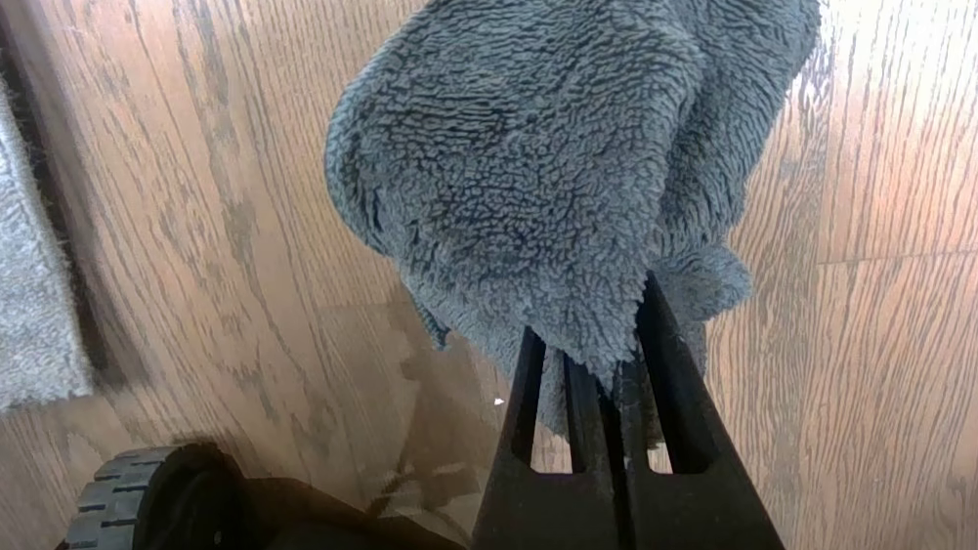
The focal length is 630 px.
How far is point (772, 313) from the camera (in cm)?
47.8
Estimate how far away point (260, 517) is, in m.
0.56
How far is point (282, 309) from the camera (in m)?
0.49
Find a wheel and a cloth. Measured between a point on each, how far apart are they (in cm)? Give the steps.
Wheel: pixel (161, 510), depth ≈ 45.3 cm
Cloth: pixel (0, 357), depth ≈ 46.9 cm
Difference in the image plane ≈ 17.3 cm
Depth difference = 46.9 - 45.3 = 1.6 cm
Straight-line distance = √(difference in the image plane² + depth difference²) = √(17.3² + 1.6²) = 17.4 cm
